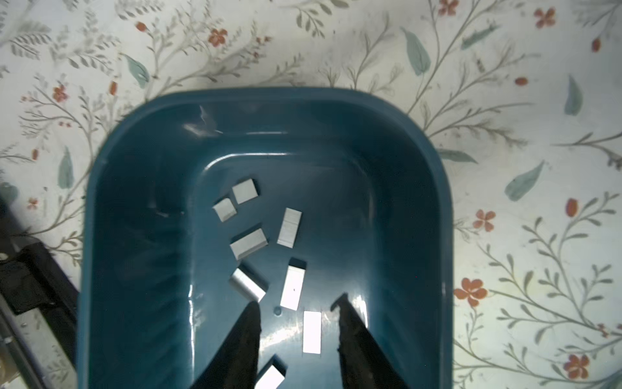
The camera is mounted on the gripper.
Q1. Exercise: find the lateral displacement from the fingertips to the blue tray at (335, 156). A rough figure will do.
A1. 0.03 m to the right

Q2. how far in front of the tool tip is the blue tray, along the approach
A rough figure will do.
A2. 0.09 m

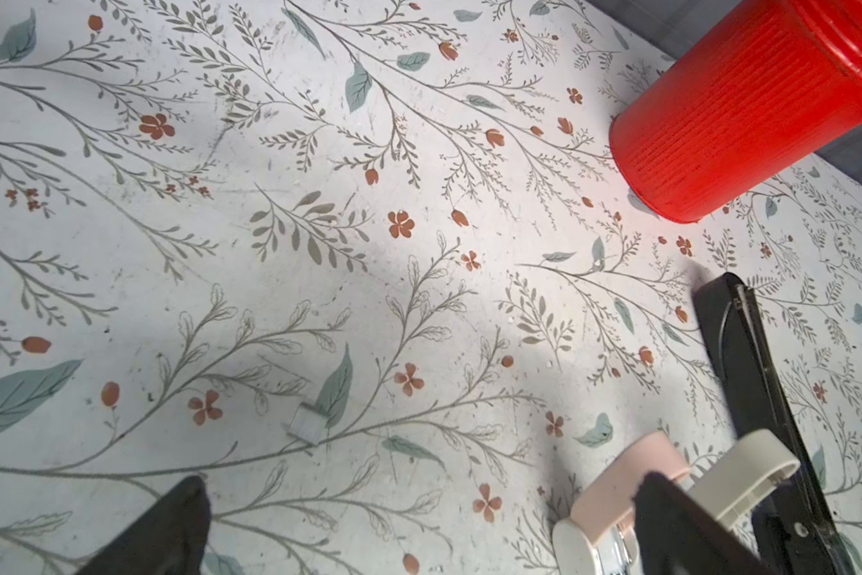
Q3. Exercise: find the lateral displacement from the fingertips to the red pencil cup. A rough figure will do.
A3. 0.21 m to the right

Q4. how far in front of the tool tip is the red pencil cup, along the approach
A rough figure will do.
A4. 0.20 m

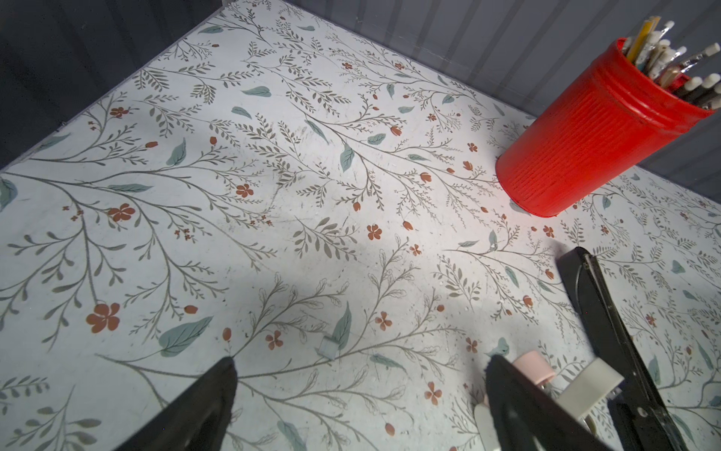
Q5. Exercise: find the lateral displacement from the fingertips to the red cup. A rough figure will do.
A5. 0.23 m to the right

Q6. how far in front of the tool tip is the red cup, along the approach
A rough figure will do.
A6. 0.18 m

